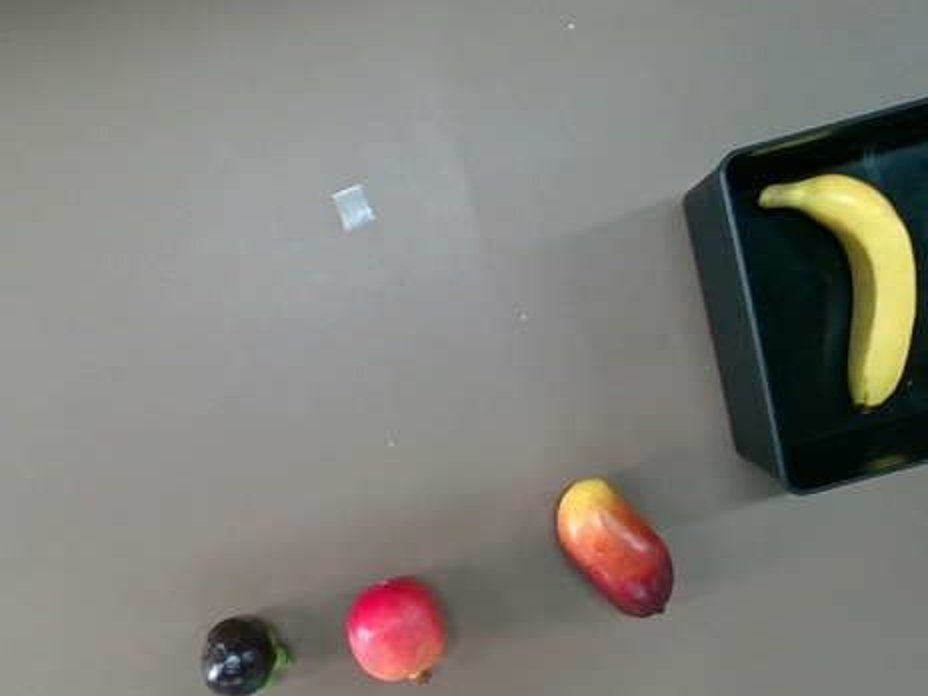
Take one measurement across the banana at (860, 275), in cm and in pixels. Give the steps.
Actual span ≈ 16.0 cm
Edge pixels: (814, 177), (904, 367)
Apparent span = √((904 − 814)² + (367 − 177)²) = 210 px
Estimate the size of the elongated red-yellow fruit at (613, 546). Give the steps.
Actual span ≈ 11.2 cm
Edge pixels: (563, 496), (667, 600)
Apparent span = √((667 − 563)² + (600 − 496)²) = 147 px
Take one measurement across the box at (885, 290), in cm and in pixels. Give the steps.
Actual span ≈ 24.2 cm
Edge pixels: (849, 120), (922, 460)
Apparent span = √((922 − 849)² + (460 − 120)²) = 348 px
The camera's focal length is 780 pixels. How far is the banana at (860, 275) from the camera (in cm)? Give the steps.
Depth = focal length × actual span / apparent span = 780 × 16.0 / 210 = 59.4 cm
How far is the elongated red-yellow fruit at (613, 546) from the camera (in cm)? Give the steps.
Depth = focal length × actual span / apparent span = 780 × 11.2 / 147 = 59.4 cm
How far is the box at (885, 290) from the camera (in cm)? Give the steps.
Depth = focal length × actual span / apparent span = 780 × 24.2 / 348 = 54.2 cm
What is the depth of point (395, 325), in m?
0.62
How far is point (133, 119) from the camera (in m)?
0.60
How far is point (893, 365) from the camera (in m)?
0.59
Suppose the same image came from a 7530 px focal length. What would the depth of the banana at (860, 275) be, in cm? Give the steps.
Depth = focal length × actual span / apparent span = 7530 × 16.0 / 210 = 573.7 cm
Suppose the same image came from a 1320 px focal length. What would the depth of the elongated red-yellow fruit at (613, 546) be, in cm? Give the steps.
Depth = focal length × actual span / apparent span = 1320 × 11.2 / 147 = 100.6 cm
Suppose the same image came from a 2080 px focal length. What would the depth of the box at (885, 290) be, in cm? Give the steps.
Depth = focal length × actual span / apparent span = 2080 × 24.2 / 348 = 144.6 cm
